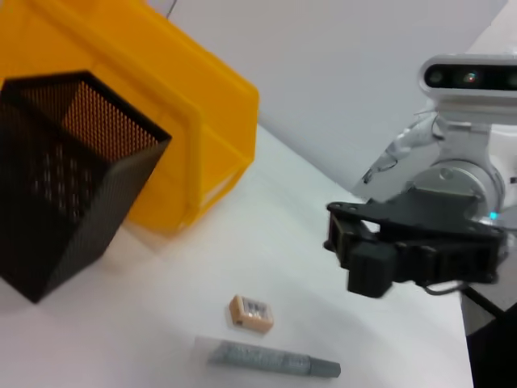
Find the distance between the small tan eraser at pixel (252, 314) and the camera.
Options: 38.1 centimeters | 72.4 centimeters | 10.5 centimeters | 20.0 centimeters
38.1 centimeters
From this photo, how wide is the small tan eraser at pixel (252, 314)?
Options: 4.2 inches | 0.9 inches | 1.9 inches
0.9 inches
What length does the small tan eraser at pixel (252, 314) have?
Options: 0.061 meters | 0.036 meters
0.036 meters
